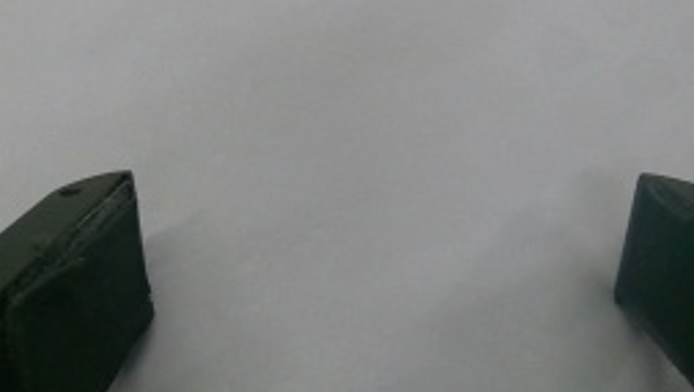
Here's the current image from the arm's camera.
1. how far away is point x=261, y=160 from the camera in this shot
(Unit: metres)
about 0.113 metres
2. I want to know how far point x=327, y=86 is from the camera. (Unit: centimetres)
about 12.1 centimetres
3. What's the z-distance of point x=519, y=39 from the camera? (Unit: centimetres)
about 12.8 centimetres
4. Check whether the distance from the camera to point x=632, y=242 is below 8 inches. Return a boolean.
true
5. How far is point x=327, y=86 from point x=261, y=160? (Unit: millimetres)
about 21 millimetres
